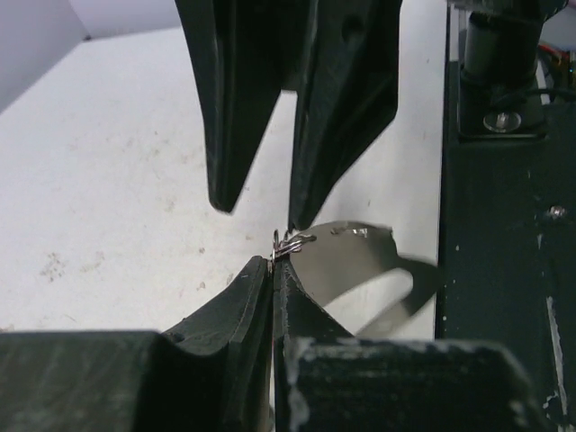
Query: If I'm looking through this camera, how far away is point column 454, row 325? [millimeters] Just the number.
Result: 249
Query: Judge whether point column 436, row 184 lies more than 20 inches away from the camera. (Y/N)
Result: N.
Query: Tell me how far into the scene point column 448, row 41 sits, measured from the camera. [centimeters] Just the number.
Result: 47.5
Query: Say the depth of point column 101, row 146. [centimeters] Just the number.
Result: 50.5
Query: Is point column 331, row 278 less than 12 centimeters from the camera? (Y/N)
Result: N.
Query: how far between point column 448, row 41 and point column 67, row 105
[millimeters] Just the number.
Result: 565
